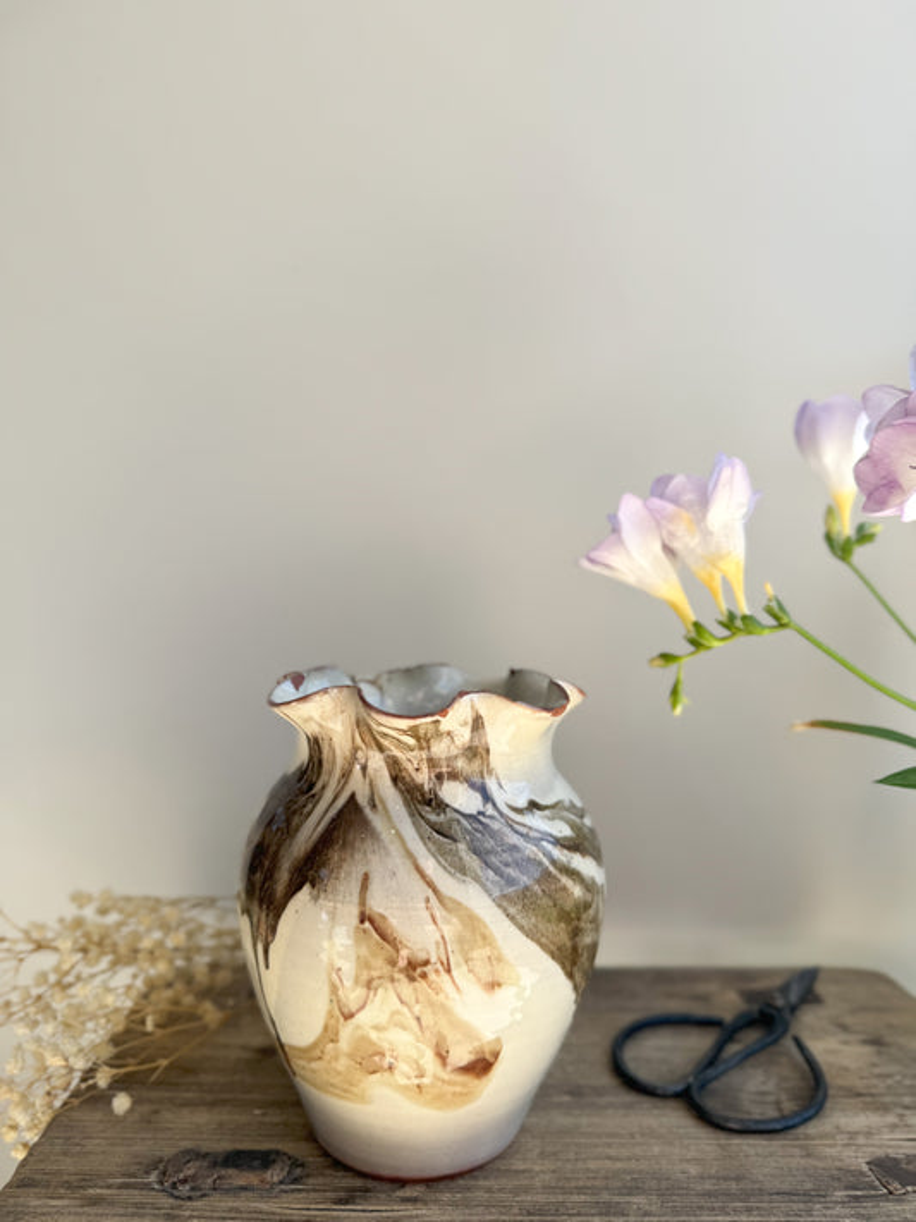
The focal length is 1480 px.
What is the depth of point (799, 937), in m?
0.716
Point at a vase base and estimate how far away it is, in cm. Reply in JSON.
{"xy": [413, 1142], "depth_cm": 52.7}
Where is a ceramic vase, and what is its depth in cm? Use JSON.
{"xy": [420, 910], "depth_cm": 50.2}
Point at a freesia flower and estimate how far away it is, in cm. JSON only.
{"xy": [707, 523], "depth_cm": 54.0}
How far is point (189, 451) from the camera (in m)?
0.683
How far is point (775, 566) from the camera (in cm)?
68.1
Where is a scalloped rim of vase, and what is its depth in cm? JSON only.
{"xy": [430, 683], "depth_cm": 61.4}
